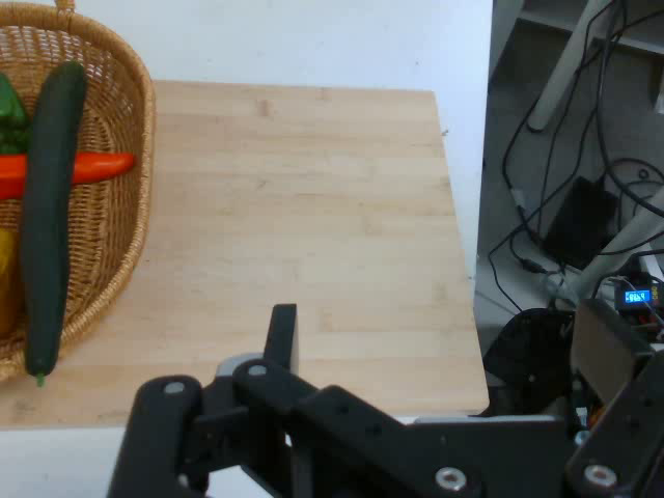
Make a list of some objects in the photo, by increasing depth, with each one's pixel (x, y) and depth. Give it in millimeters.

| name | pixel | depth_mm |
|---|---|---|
| dark green cucumber | [44, 251] | 459 |
| yellow bell pepper | [11, 297] | 486 |
| green bell pepper | [15, 122] | 548 |
| wicker basket | [108, 220] | 561 |
| red chili pepper | [89, 167] | 564 |
| wooden cutting board | [336, 204] | 612 |
| black power adapter | [578, 232] | 1785 |

